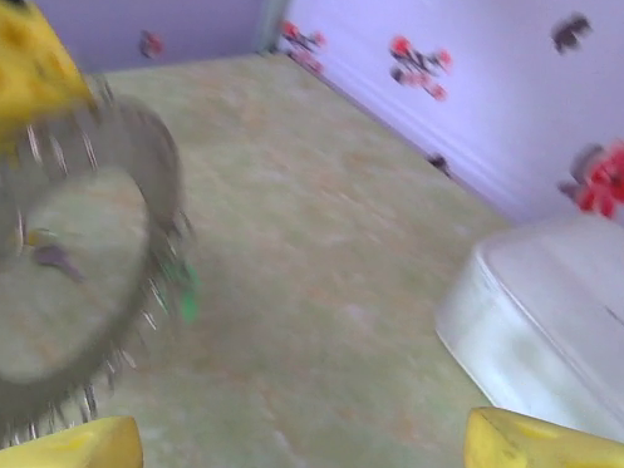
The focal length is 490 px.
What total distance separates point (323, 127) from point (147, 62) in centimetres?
32.4

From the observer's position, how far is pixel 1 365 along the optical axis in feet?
1.092

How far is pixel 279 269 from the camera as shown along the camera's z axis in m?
0.478

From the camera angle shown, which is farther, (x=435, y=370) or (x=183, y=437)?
(x=435, y=370)

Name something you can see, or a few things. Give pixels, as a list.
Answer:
- keyring [39, 282]

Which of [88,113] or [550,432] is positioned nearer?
[550,432]

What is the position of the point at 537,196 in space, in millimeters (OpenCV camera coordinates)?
(296, -49, 651)

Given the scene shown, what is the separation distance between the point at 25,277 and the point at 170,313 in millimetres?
121

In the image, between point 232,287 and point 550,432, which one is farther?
point 232,287

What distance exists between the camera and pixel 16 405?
6.75 inches

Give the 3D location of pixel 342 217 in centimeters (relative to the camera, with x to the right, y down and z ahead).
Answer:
(3.4, -1.9, 56.6)

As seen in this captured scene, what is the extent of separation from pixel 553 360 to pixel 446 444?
0.106m

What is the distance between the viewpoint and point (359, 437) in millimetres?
372

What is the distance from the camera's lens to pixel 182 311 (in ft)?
1.346

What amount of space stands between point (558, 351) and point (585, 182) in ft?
1.025

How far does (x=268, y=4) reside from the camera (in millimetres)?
871

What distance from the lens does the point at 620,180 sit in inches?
22.70

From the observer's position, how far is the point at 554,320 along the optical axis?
395mm
